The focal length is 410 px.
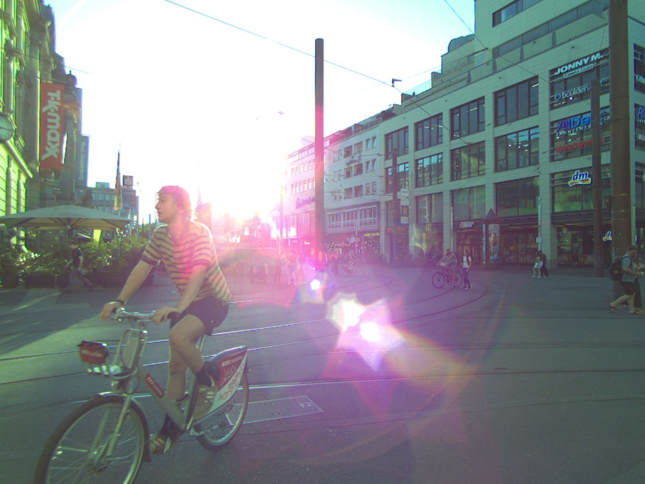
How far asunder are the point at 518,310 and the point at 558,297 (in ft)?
10.0

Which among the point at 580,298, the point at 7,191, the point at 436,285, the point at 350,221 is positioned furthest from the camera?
the point at 350,221

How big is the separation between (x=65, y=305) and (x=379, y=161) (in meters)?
50.2

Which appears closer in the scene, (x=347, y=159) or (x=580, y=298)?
(x=580, y=298)

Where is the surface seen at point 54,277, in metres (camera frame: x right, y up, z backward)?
(-9.78, -1.23, -14.57)

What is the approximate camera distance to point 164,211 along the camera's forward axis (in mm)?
2737

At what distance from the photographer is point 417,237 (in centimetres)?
5230

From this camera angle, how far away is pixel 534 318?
9.07 m

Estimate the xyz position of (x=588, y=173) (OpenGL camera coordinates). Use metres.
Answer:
(18.39, 4.57, -29.92)

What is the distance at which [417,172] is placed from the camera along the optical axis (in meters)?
52.1

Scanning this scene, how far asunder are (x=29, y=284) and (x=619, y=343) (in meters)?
16.7

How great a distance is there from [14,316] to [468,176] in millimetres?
42799

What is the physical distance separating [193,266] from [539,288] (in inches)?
611

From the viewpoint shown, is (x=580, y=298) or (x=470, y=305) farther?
(x=580, y=298)

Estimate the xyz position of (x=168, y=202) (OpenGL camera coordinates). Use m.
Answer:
(-1.03, 0.25, -2.72)

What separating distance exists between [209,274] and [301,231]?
2898 inches

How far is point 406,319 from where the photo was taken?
346 inches

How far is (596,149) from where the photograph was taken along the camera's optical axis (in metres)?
34.1

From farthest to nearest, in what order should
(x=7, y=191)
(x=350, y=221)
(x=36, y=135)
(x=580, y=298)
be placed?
(x=350, y=221)
(x=36, y=135)
(x=7, y=191)
(x=580, y=298)

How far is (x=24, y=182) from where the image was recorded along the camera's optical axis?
2599 centimetres

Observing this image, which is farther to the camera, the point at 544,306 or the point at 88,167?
the point at 88,167

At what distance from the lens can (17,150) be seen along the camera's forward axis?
968 inches

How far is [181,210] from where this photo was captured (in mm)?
2808
